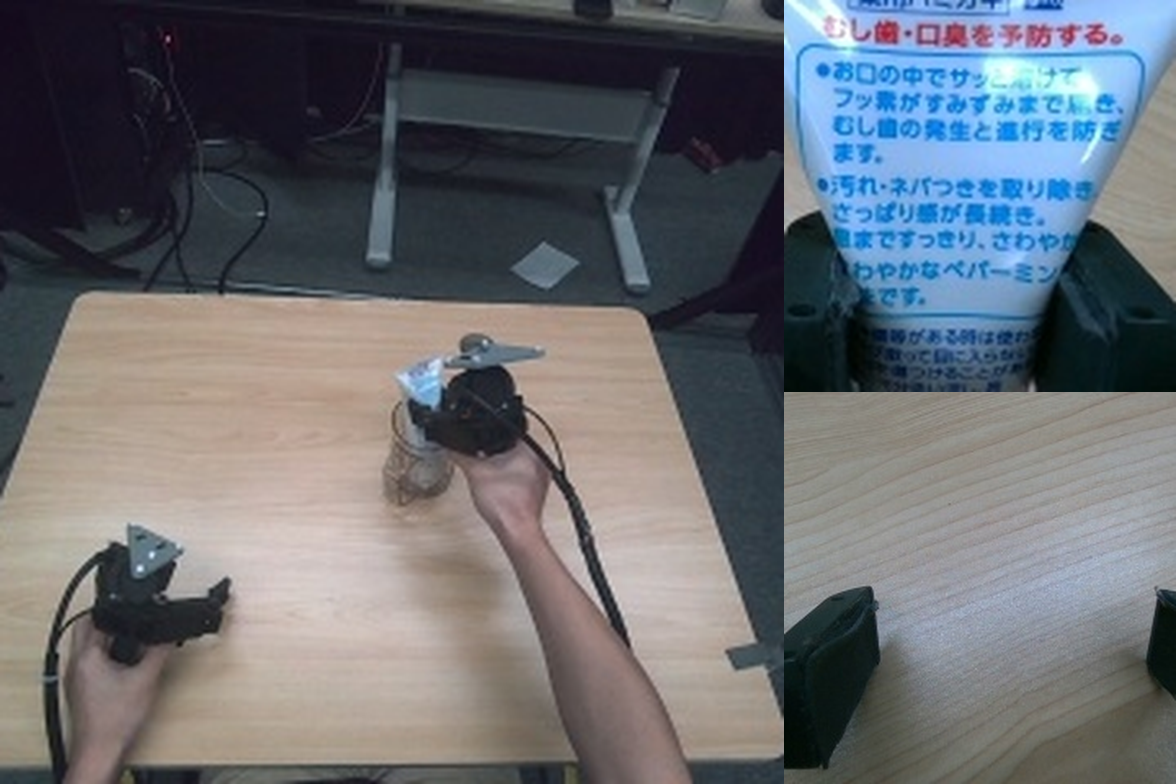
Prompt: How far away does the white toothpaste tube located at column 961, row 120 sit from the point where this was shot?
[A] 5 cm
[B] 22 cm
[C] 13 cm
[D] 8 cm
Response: D

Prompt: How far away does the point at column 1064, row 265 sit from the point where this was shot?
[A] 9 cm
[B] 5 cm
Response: A

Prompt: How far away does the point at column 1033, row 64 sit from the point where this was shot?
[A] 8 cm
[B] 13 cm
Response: A

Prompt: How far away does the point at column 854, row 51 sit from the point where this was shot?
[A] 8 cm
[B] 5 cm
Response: A

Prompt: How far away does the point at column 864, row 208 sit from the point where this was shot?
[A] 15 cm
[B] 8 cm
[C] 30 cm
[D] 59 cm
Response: B

